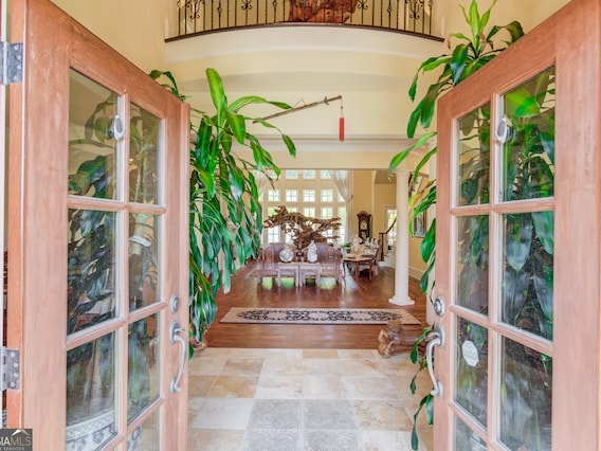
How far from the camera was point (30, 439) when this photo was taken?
2.28 feet

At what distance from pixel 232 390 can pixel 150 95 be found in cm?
216

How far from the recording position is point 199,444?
1.74 metres

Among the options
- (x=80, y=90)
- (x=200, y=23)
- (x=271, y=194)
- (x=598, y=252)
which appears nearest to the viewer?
(x=598, y=252)

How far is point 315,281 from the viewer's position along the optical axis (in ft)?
21.9

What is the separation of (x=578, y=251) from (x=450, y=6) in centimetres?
292

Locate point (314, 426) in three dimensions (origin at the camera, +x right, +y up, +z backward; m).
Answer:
(0.09, -1.28, -1.90)

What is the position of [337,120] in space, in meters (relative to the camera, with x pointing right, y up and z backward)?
(0.41, 1.19, -3.34)

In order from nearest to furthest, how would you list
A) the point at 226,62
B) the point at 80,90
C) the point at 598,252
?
the point at 598,252
the point at 80,90
the point at 226,62

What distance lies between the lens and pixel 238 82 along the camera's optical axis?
9.82 ft

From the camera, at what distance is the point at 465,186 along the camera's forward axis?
3.85ft

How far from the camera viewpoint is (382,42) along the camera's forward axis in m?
2.78

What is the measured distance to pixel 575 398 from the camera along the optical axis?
27.8 inches

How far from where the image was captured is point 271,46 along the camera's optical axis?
280cm

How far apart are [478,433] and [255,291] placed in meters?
5.13

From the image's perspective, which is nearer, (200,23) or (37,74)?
(37,74)

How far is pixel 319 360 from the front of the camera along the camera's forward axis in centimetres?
288

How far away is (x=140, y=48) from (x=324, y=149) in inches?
119

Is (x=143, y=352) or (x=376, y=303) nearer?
(x=143, y=352)

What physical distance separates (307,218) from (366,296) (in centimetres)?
245

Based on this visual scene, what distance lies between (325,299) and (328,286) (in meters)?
1.04

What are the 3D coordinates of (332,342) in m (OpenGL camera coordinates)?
(0.37, -1.32, -3.36)

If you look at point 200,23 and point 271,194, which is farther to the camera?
point 271,194
